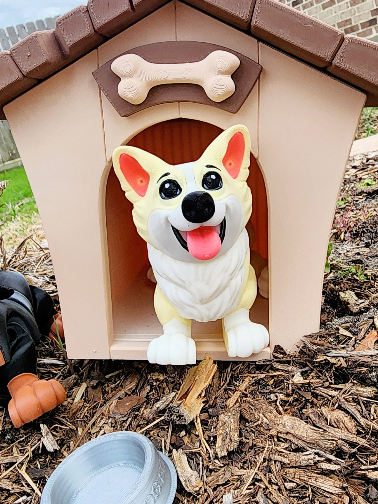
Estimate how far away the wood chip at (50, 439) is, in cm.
32.0
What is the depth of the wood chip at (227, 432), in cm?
30.1
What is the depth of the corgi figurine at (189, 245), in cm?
30.1
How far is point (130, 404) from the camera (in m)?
0.347
